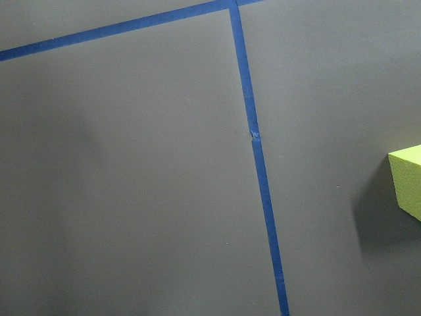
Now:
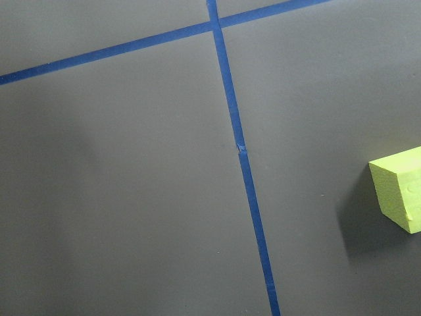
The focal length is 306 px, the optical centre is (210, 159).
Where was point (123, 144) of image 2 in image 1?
[130, 128]
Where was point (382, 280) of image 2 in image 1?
[395, 276]
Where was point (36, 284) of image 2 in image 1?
[36, 271]
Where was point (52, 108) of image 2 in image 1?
[56, 87]
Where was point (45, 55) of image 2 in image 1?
[49, 30]
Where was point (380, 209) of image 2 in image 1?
[398, 203]
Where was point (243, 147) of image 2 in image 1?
[257, 134]
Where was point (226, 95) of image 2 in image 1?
[241, 78]
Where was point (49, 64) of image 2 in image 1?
[52, 39]
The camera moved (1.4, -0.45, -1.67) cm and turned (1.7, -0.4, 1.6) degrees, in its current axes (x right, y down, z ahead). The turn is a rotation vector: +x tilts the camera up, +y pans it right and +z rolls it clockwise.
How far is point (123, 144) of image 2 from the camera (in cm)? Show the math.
Match in image 1: (130, 128)
Lens distortion: small
Without the rotation = (130, 128) rotated by (-1.7, 0.4, -1.6) degrees = (132, 139)
Disparity in x = 132 − 123 = 9 px, too small to triangulate
Depth ≈ 34.4 cm
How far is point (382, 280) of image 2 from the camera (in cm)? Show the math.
Match in image 1: (395, 276)
Lens distortion: small
Without the rotation = (395, 276) rotated by (-1.7, 0.4, -1.6) degrees = (403, 282)
Disparity in x = 403 − 382 = 21 px
Pixels from centre = 403 − 210 = 193 px
Depth = (focal length × move right − pixels from centre × move ahead) ÷ disparity = (306 × 1.4 − 193 × (-1.67)) ÷ 21 = (428.4 − (-322.31)) ÷ 21 = 750.71 ÷ 21 = 35.7 cm
